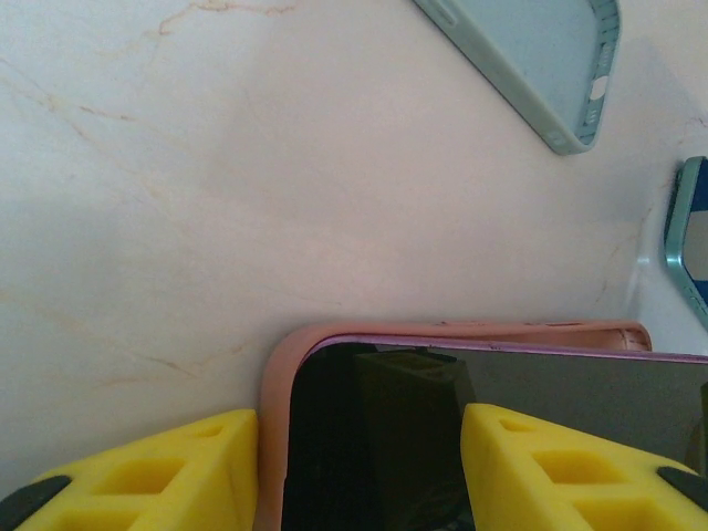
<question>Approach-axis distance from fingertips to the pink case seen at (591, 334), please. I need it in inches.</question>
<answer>2.7</answer>
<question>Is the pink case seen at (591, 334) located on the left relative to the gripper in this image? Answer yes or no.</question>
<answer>no</answer>
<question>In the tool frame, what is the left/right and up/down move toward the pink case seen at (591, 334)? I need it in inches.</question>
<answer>3.5 to the right / 0.9 down</answer>
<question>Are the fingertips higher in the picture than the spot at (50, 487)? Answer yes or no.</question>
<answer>yes</answer>
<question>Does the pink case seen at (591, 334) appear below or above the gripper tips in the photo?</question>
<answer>above</answer>
